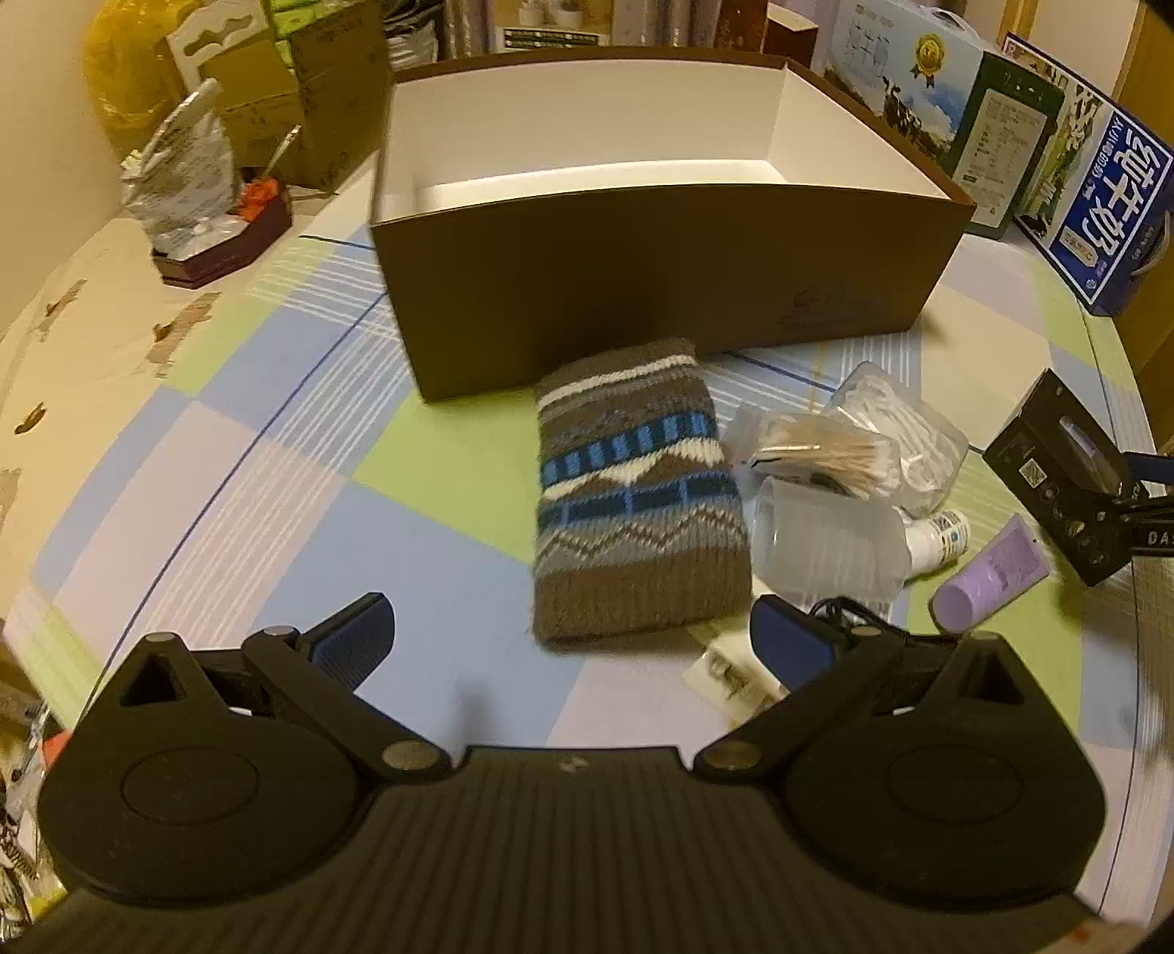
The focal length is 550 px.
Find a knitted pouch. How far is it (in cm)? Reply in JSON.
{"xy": [638, 507], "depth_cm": 22.2}
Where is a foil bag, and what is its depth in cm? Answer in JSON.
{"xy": [183, 184], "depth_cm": 77.5}
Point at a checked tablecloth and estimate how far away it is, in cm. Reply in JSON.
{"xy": [293, 478], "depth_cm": 27.4}
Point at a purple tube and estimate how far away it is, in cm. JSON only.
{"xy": [990, 577], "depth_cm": 21.4}
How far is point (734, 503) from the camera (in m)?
0.21
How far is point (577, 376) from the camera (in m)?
0.27
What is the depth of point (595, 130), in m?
0.41
